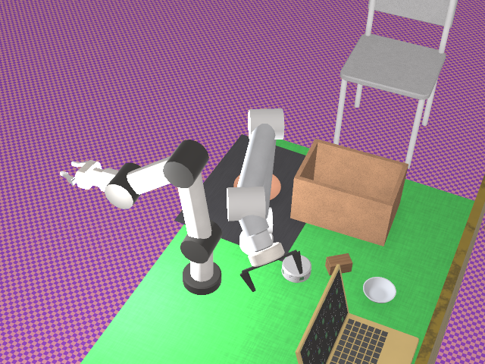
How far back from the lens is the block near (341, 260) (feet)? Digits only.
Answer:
7.4
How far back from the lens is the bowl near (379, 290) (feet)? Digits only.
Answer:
7.3
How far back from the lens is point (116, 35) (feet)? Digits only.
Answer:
15.7
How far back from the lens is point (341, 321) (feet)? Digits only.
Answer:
6.9
